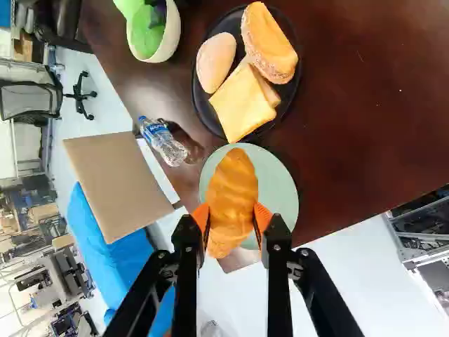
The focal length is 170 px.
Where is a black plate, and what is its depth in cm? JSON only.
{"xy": [228, 24], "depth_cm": 34.4}
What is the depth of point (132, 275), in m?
1.703
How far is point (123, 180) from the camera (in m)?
0.719
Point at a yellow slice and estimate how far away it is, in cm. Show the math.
Position in the image: (239, 102)
Opposite edges: (226, 80), (253, 130)
Apparent size = sqrt((253 - 226)^2 + (130 - 80)^2) = 57 px
Real size: about 11.5 cm
Depth = focal length * real size / apparent size = 170 * 11.5 / 57 = 34.3 cm
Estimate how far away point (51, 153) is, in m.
4.073
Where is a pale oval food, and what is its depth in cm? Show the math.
Position in the image: (215, 55)
Opposite edges: (197, 54), (230, 68)
Apparent size = sqrt((230 - 197)^2 + (68 - 54)^2) = 36 px
Real size: about 7.1 cm
Depth = focal length * real size / apparent size = 170 * 7.1 / 36 = 33.5 cm
